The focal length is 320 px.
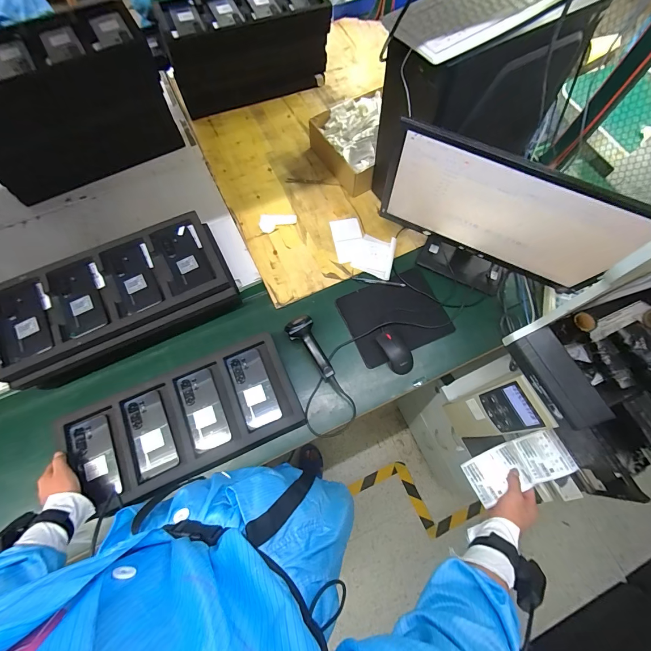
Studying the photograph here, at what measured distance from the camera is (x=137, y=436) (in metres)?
0.676

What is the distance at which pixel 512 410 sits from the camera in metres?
0.582

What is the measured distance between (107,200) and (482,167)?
1008 millimetres

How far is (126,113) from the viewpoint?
0.871 metres

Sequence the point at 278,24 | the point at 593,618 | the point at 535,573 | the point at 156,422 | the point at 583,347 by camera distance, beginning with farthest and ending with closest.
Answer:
1. the point at 593,618
2. the point at 278,24
3. the point at 156,422
4. the point at 583,347
5. the point at 535,573

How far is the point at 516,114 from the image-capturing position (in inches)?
27.07

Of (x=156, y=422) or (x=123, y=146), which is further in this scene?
(x=123, y=146)

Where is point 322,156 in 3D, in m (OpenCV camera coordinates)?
(-0.010, -0.517, 0.970)

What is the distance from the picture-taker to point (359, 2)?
1248mm

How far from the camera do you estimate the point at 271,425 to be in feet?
2.233

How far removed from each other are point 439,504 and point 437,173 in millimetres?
1276

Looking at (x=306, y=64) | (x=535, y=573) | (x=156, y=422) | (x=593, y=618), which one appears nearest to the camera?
(x=535, y=573)

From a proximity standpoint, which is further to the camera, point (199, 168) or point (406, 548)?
point (406, 548)

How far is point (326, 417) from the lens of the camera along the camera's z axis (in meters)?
0.736

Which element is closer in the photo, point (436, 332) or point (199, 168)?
point (436, 332)

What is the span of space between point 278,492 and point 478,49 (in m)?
0.799

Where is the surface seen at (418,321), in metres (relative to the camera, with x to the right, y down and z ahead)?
(0.239, -0.009, 0.814)

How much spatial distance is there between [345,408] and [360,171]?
0.656 m

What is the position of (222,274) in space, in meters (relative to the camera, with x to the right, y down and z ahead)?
(-0.236, -0.118, 0.728)

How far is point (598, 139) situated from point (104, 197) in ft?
4.854

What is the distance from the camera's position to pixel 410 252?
34.57 inches

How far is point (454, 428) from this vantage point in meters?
0.948

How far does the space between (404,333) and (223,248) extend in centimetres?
53.1
